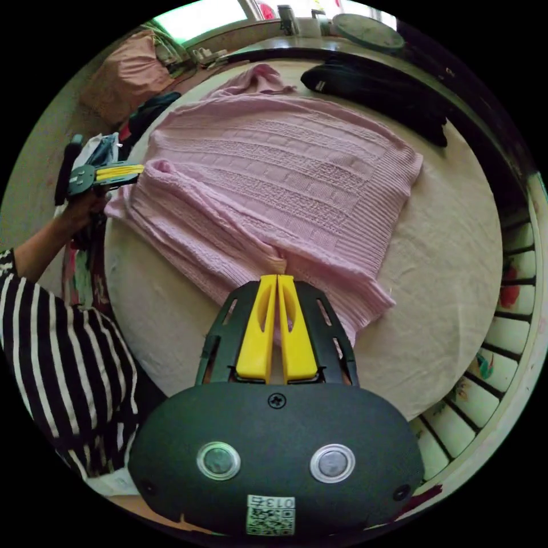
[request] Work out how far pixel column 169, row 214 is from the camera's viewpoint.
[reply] It's 19.9 centimeters away.
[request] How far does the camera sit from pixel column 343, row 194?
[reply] Roughly 16.8 centimeters from the viewpoint.
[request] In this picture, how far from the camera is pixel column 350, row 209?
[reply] Close to 16.6 centimeters.
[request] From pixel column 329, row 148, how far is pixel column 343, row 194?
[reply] Just about 8.0 centimeters.
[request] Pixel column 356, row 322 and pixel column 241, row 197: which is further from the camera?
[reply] Pixel column 241, row 197.
